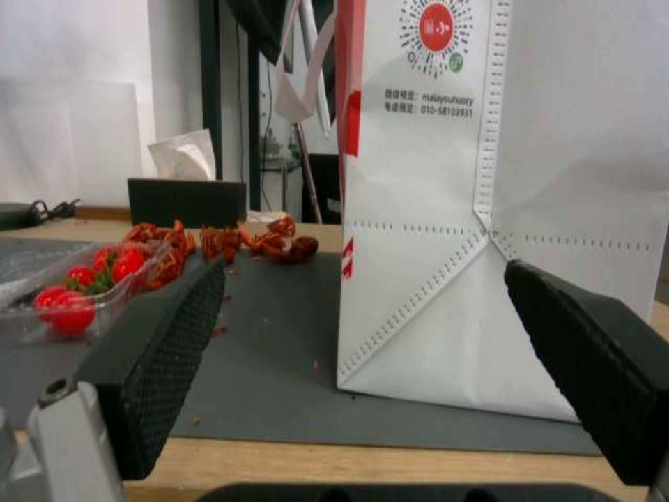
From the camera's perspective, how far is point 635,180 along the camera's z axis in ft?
0.680

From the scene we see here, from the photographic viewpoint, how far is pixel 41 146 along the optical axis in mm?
821

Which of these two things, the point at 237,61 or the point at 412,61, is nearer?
the point at 412,61

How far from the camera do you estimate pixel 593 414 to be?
8.5 cm

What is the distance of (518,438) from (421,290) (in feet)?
0.329

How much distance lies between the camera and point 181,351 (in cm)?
9.2

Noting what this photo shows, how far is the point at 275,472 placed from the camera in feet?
0.646

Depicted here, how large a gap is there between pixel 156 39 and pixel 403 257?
0.854 m

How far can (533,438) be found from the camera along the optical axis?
0.752 ft

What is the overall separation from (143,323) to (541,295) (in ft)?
0.371

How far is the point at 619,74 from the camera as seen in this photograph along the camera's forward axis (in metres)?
0.200

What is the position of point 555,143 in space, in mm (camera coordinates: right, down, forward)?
(141, -50, 213)

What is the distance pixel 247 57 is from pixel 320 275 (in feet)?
3.246

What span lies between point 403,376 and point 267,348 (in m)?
0.133

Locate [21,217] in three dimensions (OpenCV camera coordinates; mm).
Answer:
(-650, -47, 682)

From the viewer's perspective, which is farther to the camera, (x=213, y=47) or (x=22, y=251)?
(x=213, y=47)

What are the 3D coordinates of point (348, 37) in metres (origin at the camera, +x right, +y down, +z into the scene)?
(0.008, -0.109, 0.229)

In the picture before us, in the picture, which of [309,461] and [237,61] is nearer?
[309,461]

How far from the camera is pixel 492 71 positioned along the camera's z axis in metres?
0.214

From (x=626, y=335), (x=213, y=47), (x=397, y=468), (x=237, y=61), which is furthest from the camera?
(x=237, y=61)

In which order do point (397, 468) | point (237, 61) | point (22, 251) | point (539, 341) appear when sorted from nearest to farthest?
point (539, 341) → point (397, 468) → point (22, 251) → point (237, 61)

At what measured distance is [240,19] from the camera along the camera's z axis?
1040mm

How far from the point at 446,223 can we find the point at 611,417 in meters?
0.157
